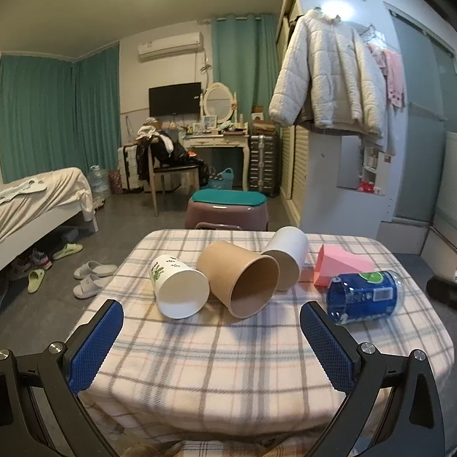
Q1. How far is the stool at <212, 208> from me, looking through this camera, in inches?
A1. About 32.3 inches.

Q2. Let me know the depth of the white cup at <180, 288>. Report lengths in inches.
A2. Its depth is about 10.5 inches.

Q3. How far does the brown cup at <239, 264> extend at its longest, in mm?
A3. Probably 115 millimetres.

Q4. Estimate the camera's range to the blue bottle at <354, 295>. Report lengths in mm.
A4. Roughly 213 millimetres from the viewpoint.

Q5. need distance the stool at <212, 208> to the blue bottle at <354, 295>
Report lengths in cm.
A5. About 65.9 centimetres apart.

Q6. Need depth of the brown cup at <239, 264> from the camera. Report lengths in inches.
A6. I'd say 9.8 inches.

